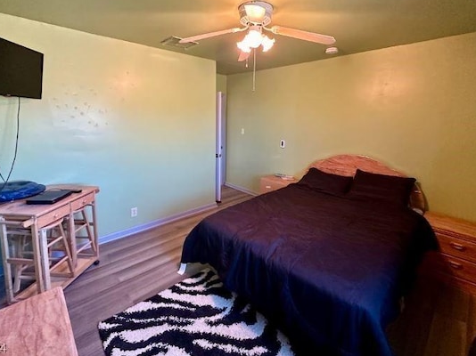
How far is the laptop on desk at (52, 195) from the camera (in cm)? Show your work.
Opposite edges: (25, 202), (72, 192)
Physical size ≈ 39.7 cm
Size in the image = √((72 − 25)² + (202 − 192)²) = 48 px
Focal length ≈ 240 px
Distance from the camera = focal length × physical size ÷ size in the image = 240 × 39.7 ÷ 48 = 198.5 cm
